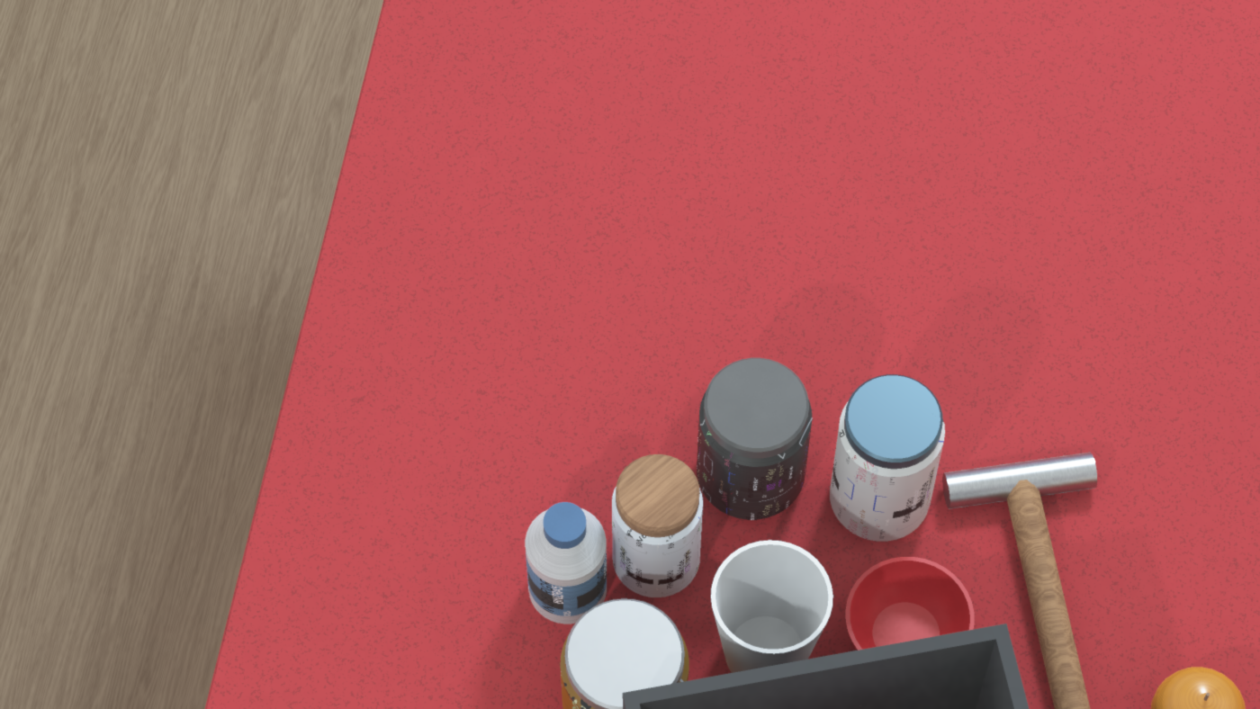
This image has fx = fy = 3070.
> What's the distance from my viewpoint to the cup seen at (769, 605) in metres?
2.21
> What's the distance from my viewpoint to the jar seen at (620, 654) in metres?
2.11
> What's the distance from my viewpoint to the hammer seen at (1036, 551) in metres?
2.22
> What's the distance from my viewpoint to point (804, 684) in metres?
2.04
